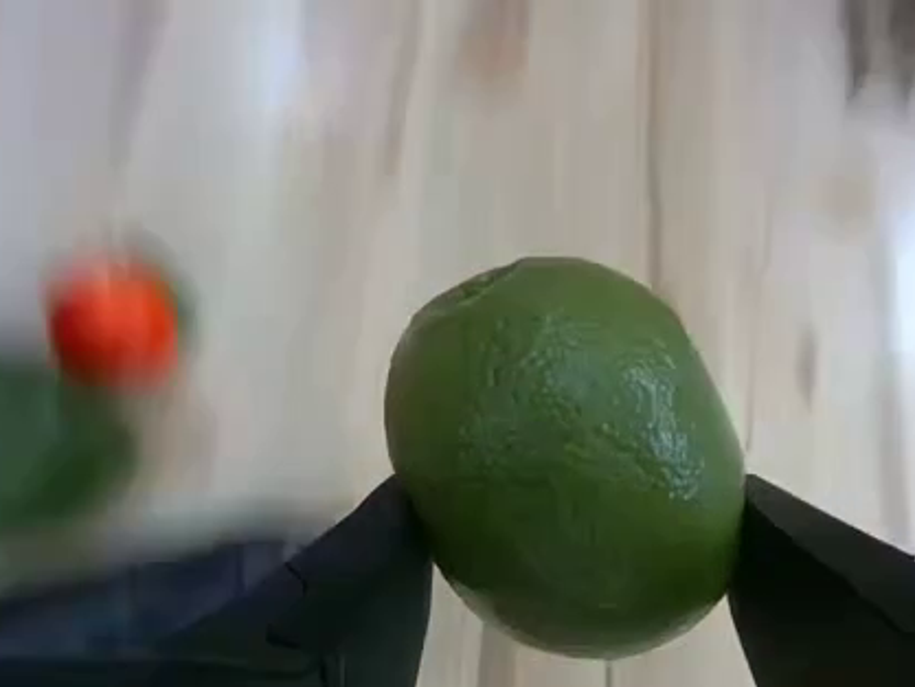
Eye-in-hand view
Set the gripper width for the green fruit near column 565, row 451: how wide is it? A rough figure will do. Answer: 4 cm
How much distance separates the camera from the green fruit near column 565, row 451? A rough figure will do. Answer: 8 cm
